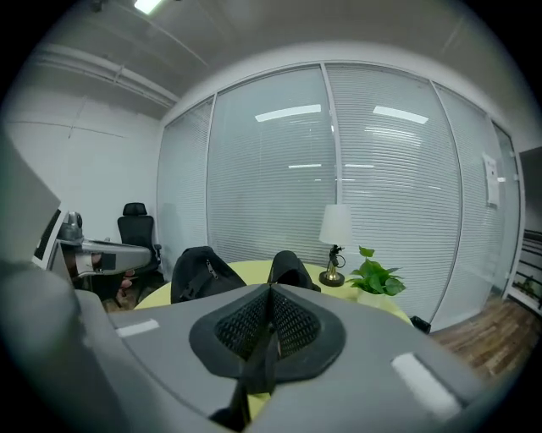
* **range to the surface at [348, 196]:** 72.6 cm
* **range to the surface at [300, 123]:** 79.3 cm
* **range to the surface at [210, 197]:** 108.5 cm
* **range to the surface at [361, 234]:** 71.1 cm
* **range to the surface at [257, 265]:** 81.5 cm
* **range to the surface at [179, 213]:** 125.3 cm
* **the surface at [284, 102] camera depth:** 81.3 cm
